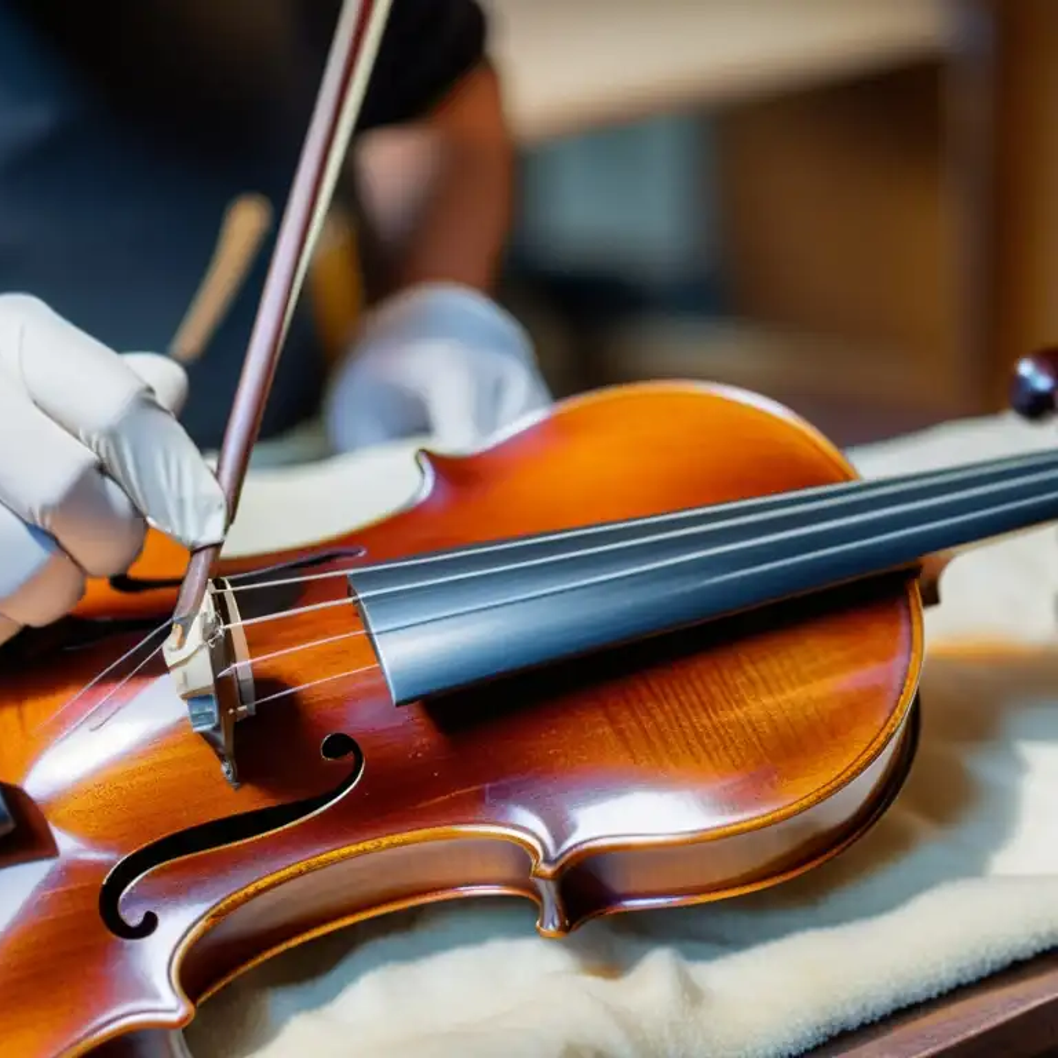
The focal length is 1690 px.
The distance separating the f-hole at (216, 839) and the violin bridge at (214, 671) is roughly 4 cm.
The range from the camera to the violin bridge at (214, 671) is 34 cm.
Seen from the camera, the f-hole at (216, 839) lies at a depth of 35 cm.
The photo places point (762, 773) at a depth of 36 cm.
